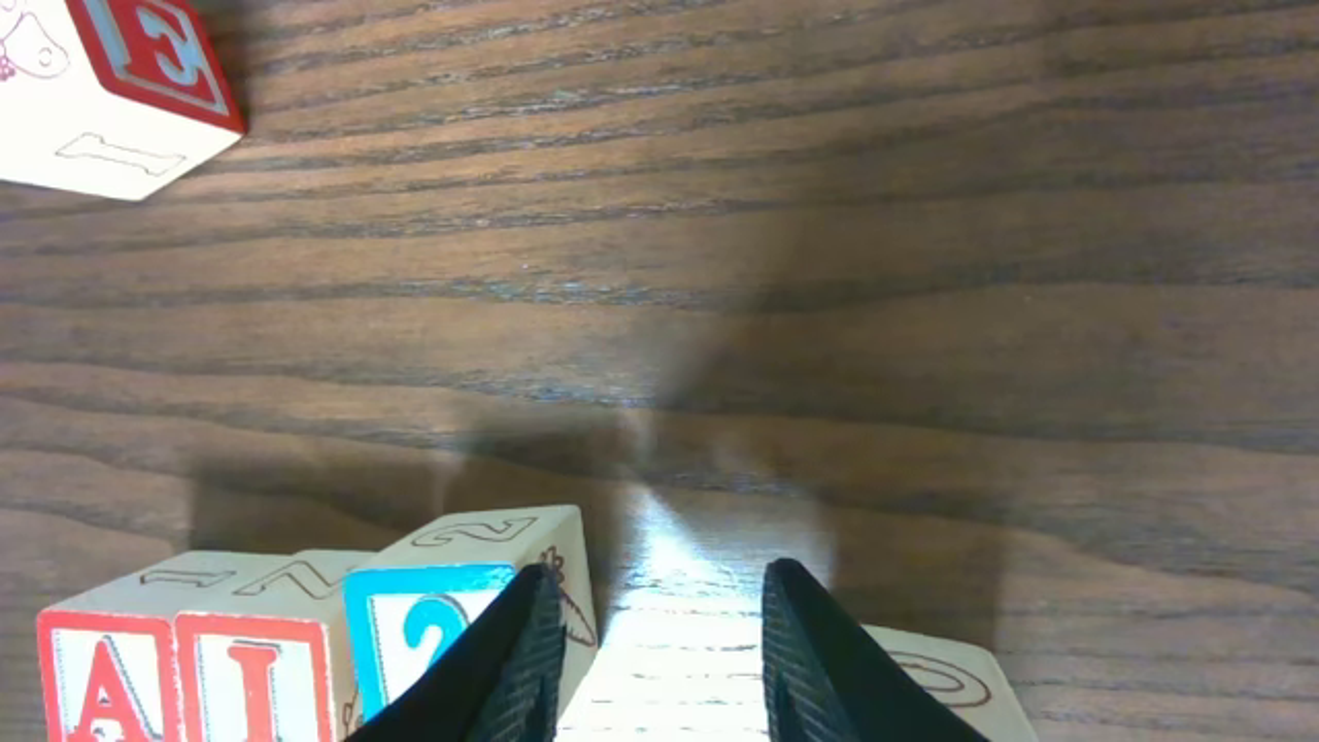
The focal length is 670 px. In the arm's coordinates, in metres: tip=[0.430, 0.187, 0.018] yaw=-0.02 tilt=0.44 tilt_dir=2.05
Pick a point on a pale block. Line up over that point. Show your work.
Pale block: at (262, 637)
Where the gripper would land: (686, 553)
Offset right in the picture ~ -0.064 m
Offset up in the picture ~ -0.009 m
Picture right, in the arm's axes = (cos(yaw), sin(yaw)) = (cos(-0.02), sin(-0.02)) = (1.000, -0.020)
Picture up, in the arm's axes = (-sin(yaw), cos(yaw)) = (0.020, 1.000)
Move = offset right * picture right + offset up * picture up = -0.064 * (1.000, -0.020) + (-0.009) * (0.020, 1.000) = (-0.064, -0.008) m
Goal = tip + move = (0.430, 0.187) + (-0.064, -0.008) = (0.366, 0.179) m
Distance to move = sqrt((-0.064)**2 + (-0.008)**2) = 0.064 m
Lined up before moving (within 0.02 m)? 0.064 >= 0.02, so no
